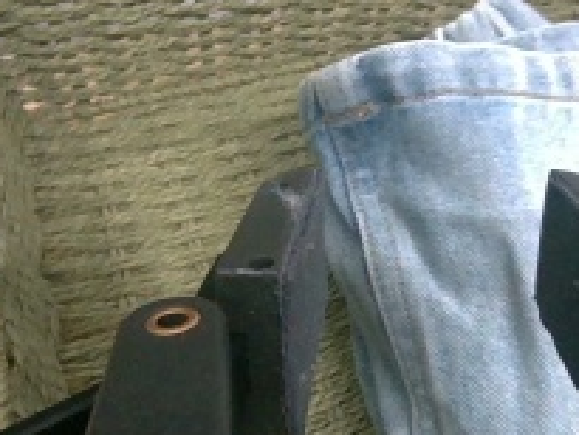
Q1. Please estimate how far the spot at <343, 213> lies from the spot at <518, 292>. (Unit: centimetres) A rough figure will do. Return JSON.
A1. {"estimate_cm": 6}

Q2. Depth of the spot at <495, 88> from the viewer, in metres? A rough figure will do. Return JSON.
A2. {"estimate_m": 0.18}

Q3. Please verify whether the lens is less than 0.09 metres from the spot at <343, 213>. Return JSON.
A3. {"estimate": false}

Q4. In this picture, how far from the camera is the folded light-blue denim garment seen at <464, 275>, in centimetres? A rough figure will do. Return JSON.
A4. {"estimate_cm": 18}

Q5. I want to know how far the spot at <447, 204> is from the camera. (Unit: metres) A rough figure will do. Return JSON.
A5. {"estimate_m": 0.18}

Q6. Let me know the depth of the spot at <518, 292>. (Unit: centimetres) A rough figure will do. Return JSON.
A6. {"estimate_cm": 18}

